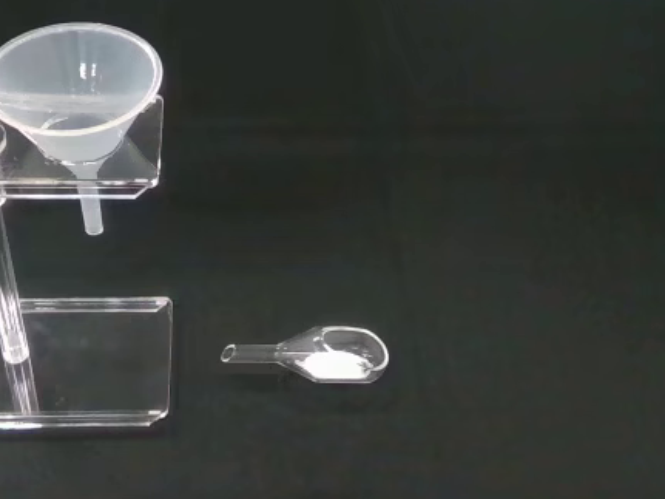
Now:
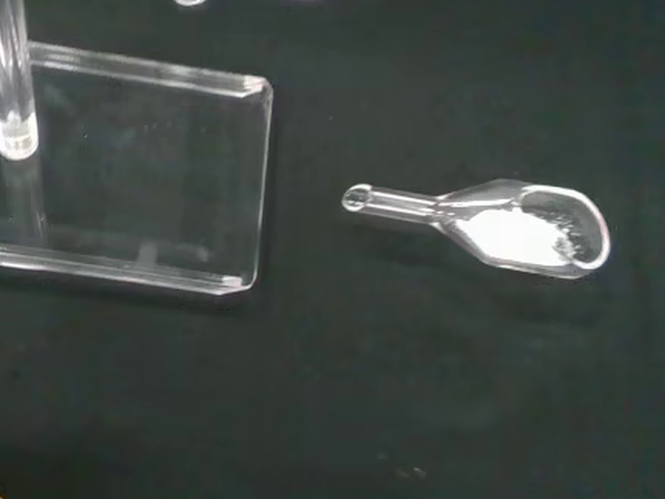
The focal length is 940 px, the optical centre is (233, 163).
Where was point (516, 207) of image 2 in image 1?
[323, 342]
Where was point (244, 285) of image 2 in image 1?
[161, 413]
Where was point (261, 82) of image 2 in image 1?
[166, 300]
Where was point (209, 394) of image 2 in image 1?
[145, 482]
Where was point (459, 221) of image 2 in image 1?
[296, 360]
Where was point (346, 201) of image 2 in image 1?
[222, 357]
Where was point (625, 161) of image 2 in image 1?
[404, 315]
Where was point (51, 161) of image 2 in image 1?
[38, 365]
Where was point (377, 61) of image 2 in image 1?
[239, 279]
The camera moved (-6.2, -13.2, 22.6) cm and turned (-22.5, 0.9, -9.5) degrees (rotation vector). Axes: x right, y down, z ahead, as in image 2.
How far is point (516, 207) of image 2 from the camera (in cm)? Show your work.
In image 1: (323, 342)
Lens distortion: small
Corrected for the turn = (323, 342) rotated by (22.5, -0.9, 9.5) degrees = (308, -19)
Disparity in y = -19 − 207 = -226 px
Pixels from centre = -19 − 163 = -182 px
Depth = (focal length × move down − pixels from centre × move ahead) ÷ disparity = (940 × (-13.2) − (-182) × 22.6) ÷ (-226) = (-12408 − (-4113.2)) ÷ (-226) = -8294.8 ÷ (-226) = 36.7 cm
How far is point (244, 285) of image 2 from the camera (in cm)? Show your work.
In image 1: (161, 413)
Lens distortion: small
Corrected for the turn = (161, 413) rotated by (22.5, -0.9, 9.5) degrees = (139, 23)
Disparity in y = 23 − 285 = -262 px
Pixels from centre = 23 − 163 = -140 px
Depth = (focal length × move down − pixels from centre × move ahead) ÷ disparity = (940 × (-13.2) − (-140) × 22.6) ÷ (-262) = (-12408 − (-3164)) ÷ (-262) = -9244 ÷ (-262) = 35.3 cm
